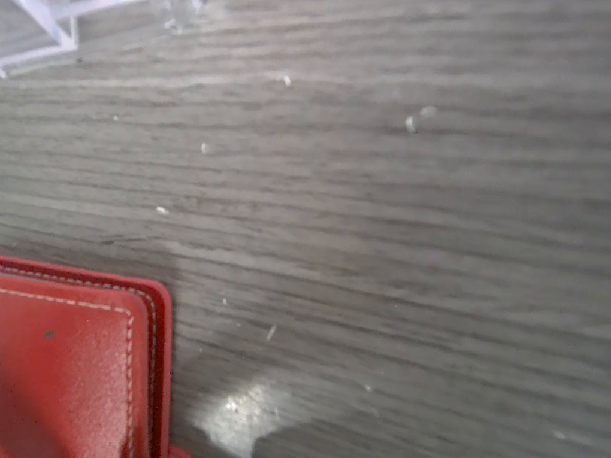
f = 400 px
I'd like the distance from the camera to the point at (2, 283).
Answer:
82 mm
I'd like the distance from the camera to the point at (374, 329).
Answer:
85 mm
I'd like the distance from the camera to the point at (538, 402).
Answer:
81 mm
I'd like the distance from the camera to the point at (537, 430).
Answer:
82 mm
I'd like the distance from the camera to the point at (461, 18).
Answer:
78 mm
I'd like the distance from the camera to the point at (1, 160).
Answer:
97 mm
